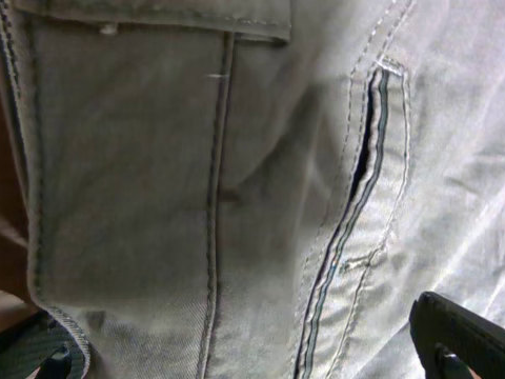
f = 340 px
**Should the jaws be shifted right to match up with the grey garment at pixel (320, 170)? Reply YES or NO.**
YES

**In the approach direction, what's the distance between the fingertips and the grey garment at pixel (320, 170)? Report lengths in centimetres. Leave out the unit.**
2.8

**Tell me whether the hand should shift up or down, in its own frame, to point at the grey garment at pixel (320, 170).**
up

